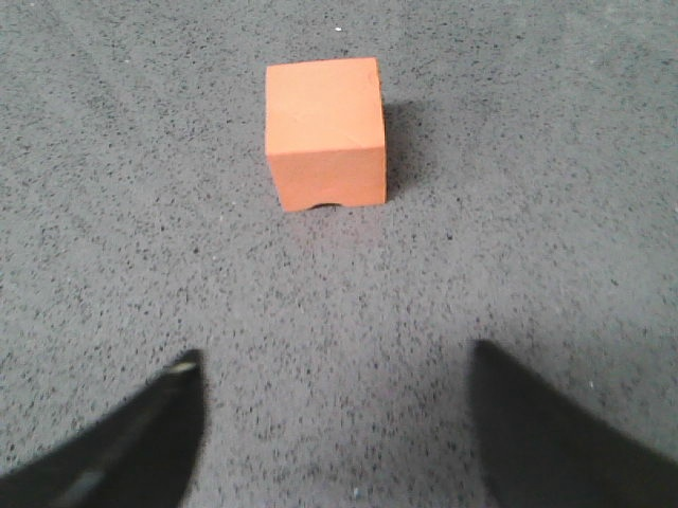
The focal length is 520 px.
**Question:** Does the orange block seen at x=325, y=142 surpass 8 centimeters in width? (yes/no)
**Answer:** No.

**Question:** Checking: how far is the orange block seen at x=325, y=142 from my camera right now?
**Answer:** 26.6 centimeters.

